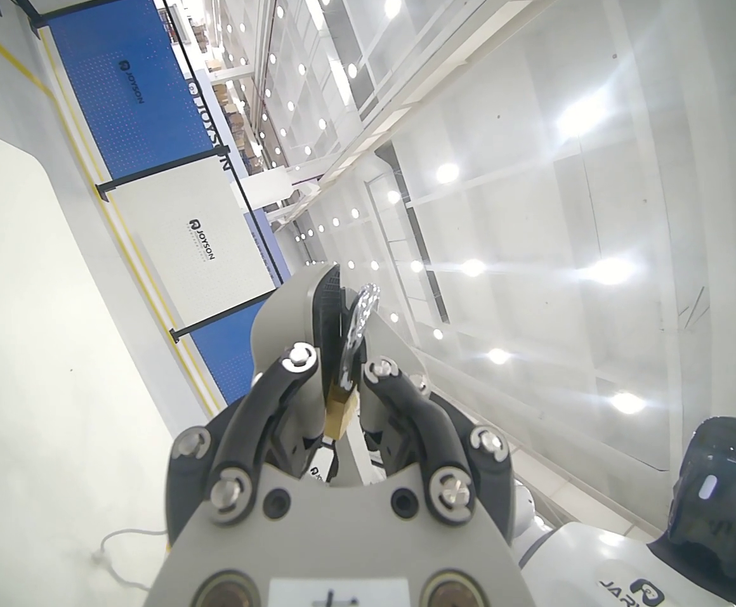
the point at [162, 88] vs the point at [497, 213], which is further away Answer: point at [497, 213]
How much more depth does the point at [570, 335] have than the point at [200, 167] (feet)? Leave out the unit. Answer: 10.7
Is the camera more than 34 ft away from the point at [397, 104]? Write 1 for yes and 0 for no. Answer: 0
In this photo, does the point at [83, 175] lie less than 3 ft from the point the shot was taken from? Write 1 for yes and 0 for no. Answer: 0
